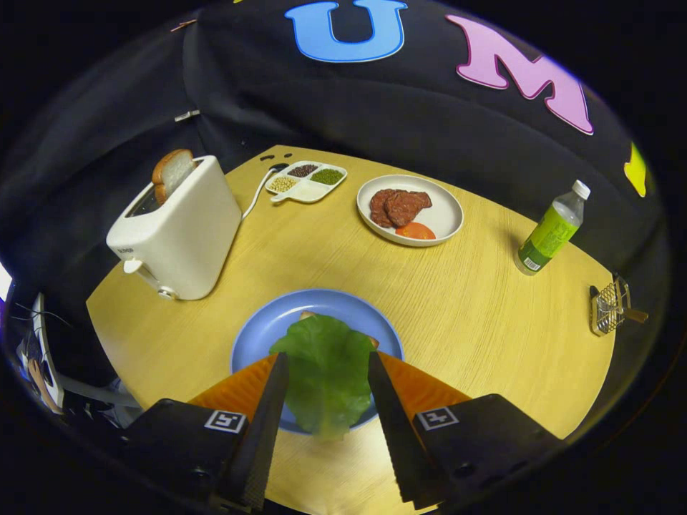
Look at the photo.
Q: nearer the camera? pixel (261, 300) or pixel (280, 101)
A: pixel (261, 300)
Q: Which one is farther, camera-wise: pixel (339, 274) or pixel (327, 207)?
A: pixel (327, 207)
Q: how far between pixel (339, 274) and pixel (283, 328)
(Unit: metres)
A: 0.128 m
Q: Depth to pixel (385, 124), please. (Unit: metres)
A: 0.517 m
